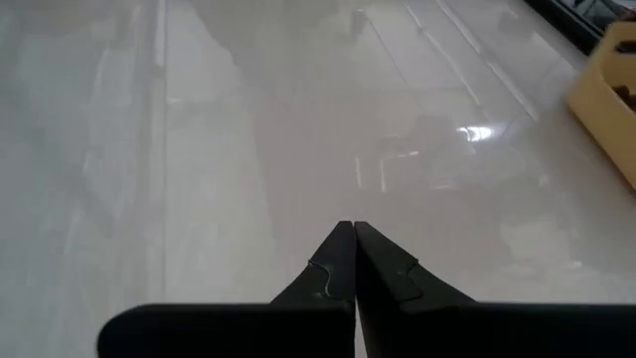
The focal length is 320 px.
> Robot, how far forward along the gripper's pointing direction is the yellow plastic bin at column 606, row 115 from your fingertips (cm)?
The yellow plastic bin at column 606, row 115 is 14.3 centimeters ahead.
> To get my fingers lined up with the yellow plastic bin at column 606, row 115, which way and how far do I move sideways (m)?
I'd say 0.200 meters right.
